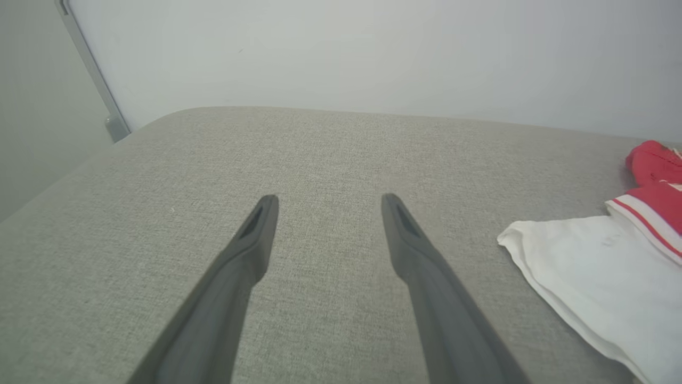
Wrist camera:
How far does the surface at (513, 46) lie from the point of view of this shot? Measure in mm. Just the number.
468

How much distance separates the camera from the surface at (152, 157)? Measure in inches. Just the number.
11.7

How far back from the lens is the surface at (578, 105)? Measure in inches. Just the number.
20.2

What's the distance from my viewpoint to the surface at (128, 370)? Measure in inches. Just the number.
5.3

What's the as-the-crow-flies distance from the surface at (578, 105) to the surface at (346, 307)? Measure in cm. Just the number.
64.6

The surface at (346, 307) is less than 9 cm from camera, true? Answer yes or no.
No.

